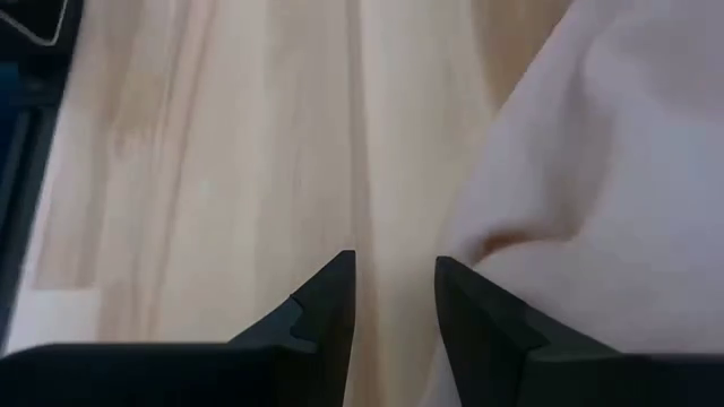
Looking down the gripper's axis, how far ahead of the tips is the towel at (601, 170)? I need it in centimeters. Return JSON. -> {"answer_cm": 1.8}
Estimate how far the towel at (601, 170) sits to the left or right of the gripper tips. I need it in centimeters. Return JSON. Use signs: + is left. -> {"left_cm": -6.6}
